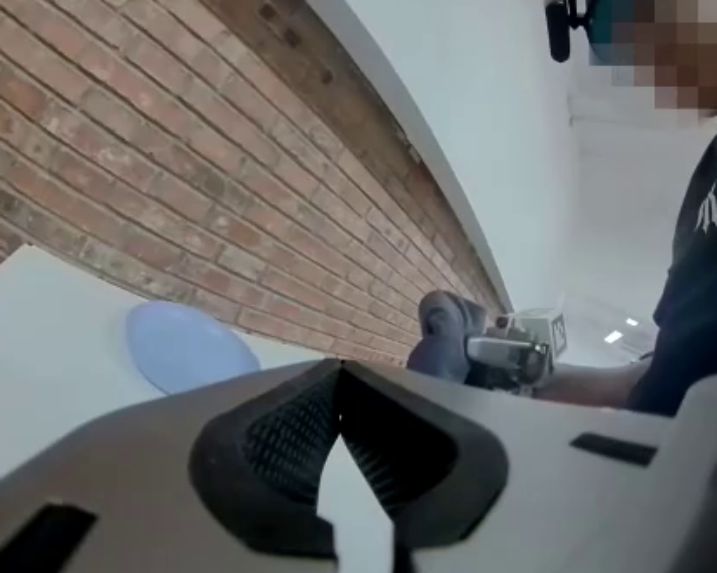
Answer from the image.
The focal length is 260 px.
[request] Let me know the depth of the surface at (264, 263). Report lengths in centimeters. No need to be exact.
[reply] 60 centimeters
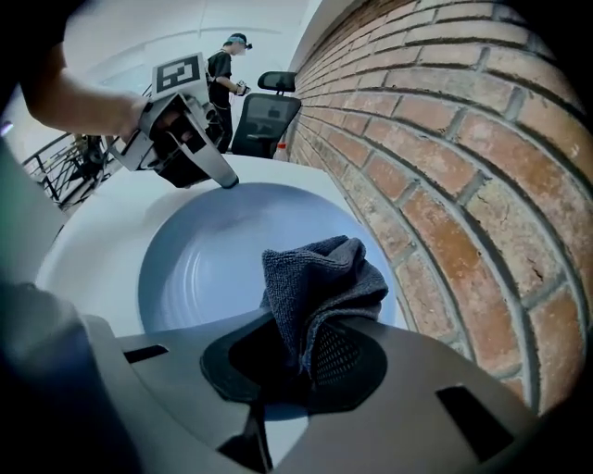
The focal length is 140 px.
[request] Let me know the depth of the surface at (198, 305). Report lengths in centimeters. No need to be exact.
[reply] 11 centimeters
